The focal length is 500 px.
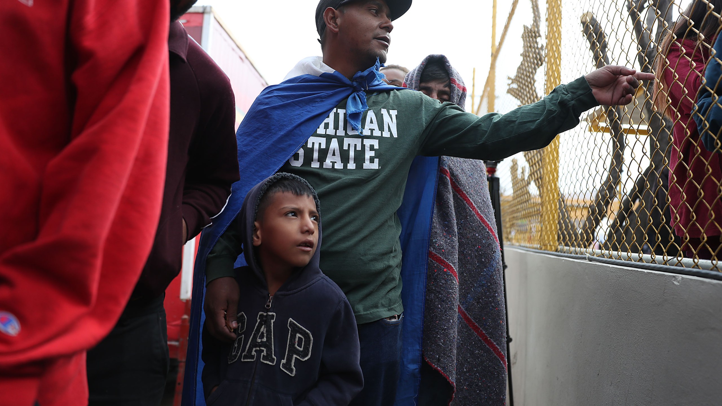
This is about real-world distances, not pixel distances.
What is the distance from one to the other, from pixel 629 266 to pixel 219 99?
1.55 m

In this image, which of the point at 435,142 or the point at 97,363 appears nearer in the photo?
the point at 97,363

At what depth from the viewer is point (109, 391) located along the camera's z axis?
1.19 m

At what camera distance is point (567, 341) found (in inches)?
93.9

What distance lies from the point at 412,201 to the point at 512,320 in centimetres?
226

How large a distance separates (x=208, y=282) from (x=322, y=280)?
406mm

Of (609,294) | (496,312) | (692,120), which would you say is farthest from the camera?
(496,312)

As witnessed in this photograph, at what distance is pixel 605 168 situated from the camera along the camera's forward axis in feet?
7.41

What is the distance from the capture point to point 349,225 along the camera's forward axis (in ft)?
6.07

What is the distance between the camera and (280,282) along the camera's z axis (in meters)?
1.67

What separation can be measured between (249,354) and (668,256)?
143 cm

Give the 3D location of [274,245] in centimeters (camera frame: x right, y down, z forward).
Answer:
(-28, 14, 163)

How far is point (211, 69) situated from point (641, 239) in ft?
9.26

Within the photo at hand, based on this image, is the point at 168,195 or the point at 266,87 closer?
the point at 168,195

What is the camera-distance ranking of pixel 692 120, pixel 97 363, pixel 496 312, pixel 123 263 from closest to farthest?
1. pixel 123 263
2. pixel 97 363
3. pixel 692 120
4. pixel 496 312

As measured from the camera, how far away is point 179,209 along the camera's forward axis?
1373 mm

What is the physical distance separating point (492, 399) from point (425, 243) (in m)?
0.89

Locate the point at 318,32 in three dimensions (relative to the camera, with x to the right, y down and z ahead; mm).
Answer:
(-203, -819, 2383)

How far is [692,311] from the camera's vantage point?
53.9 inches

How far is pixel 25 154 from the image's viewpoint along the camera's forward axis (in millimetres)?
836

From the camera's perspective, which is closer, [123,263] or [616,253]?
[123,263]

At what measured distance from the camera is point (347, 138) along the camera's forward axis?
6.45ft

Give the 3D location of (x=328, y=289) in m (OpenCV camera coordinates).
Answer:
(-0.11, 0.28, 1.62)
